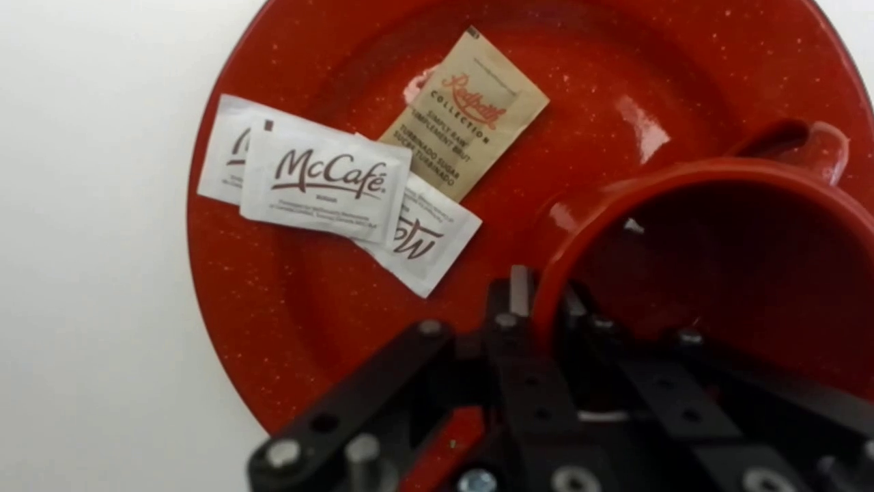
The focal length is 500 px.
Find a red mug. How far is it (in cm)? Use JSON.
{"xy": [720, 244], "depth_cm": 20.4}
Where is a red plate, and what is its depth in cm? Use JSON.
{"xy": [666, 76], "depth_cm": 19.5}
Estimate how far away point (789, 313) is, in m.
0.176
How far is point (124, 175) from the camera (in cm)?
22.8
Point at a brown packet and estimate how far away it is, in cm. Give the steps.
Location: (478, 103)
Opposite edges: (413, 171), (511, 63)
Size in pixels = sqrt((511 - 413)**2 + (171 - 63)**2) = 146 px
Actual size ~ 5.7 cm
Distance from the camera = focal length * actual size / size in pixels = 500 * 5.7 / 146 = 19.5 cm
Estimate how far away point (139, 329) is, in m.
0.244
